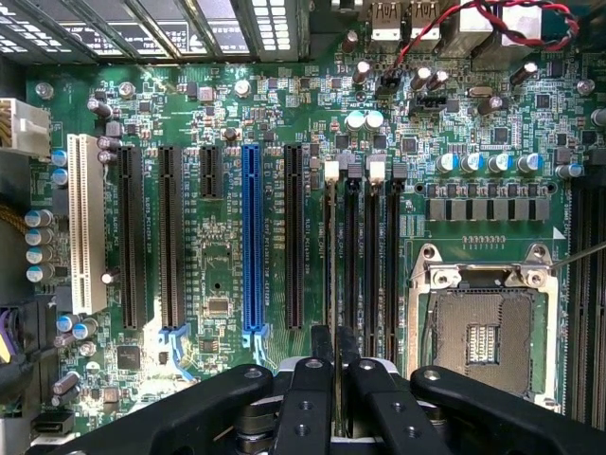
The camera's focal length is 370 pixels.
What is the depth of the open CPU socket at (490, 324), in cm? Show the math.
True size ≈ 7.6 cm
Edge pixels: (408, 323), (555, 325)
Size in the image = sqrt((555 - 408)^2 + (325 - 323)^2) = 147 px
Depth = focal length * true size / size in the image = 370 * 7.6 / 147 = 19.1 cm
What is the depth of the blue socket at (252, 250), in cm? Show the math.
True size ≈ 9.1 cm
Edge pixels: (252, 144), (253, 334)
Size in the image = sqrt((253 - 252)^2 + (334 - 144)^2) = 190 px
Depth = focal length * true size / size in the image = 370 * 9.1 / 190 = 17.7 cm
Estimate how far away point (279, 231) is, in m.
0.187
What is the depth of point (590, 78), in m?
0.183
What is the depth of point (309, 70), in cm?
18.3
